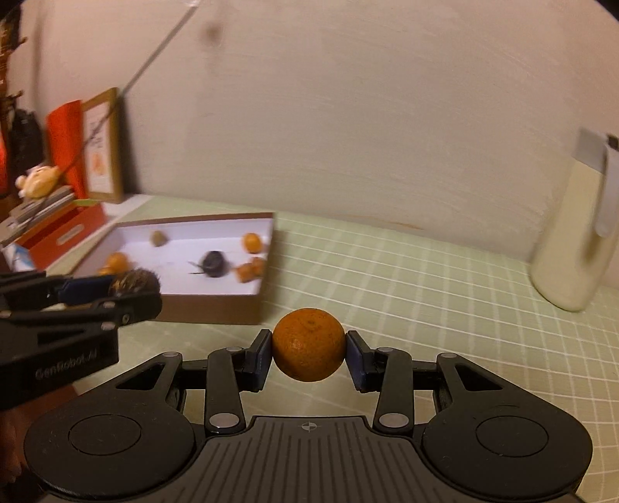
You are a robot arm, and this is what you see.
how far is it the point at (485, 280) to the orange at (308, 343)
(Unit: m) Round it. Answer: 0.38 metres
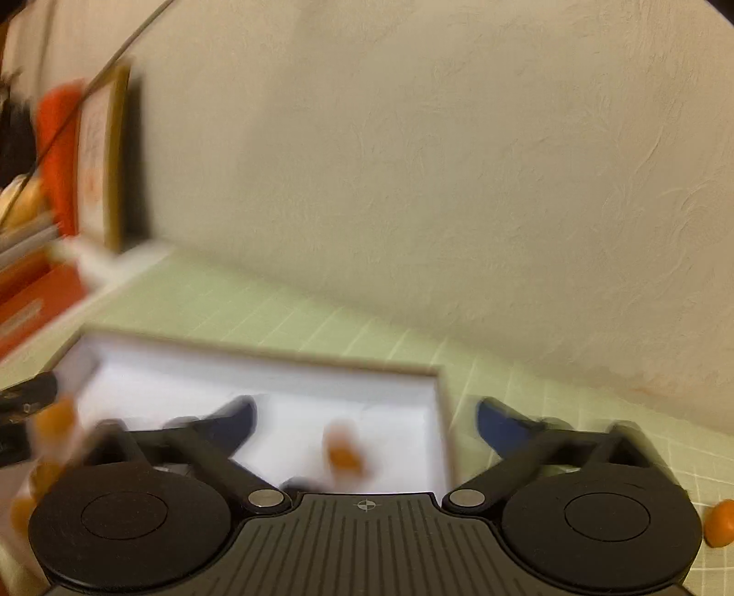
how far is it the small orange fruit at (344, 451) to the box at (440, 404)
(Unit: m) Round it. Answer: 0.08 metres
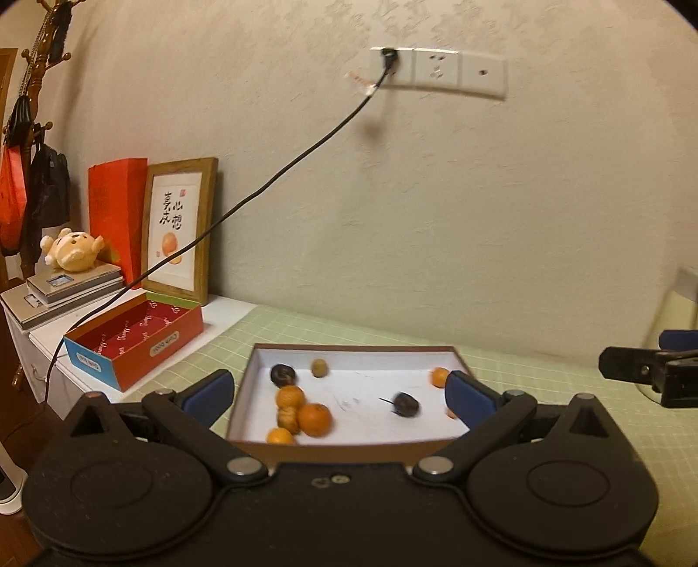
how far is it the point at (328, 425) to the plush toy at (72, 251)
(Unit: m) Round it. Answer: 0.83 metres
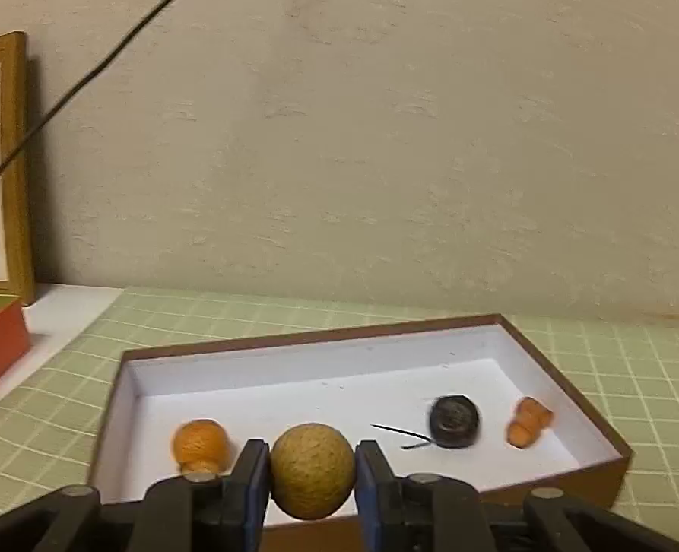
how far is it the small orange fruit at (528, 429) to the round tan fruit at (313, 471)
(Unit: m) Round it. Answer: 0.30 metres
